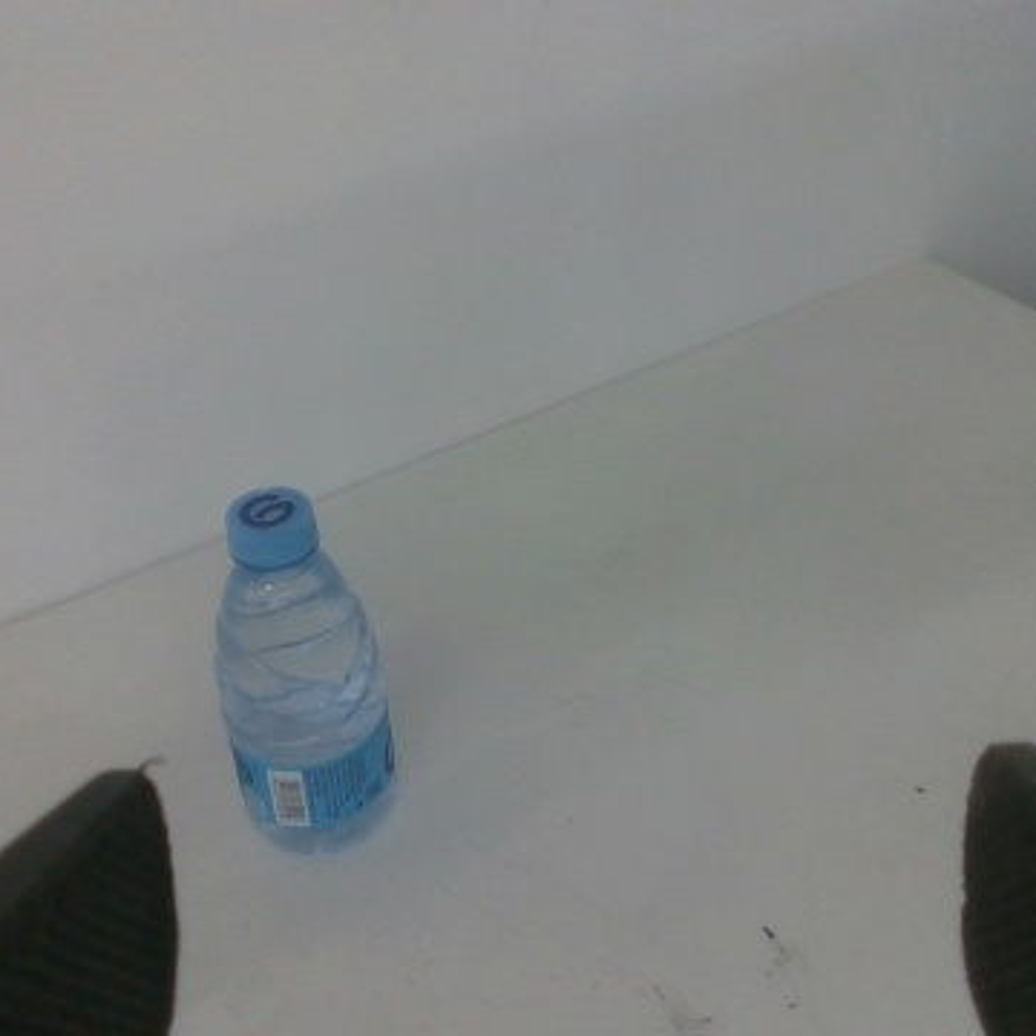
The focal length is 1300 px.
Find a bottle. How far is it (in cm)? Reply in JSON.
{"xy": [300, 677], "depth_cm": 48.2}
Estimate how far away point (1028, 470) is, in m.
0.737
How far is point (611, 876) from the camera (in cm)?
53.7
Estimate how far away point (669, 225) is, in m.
0.788
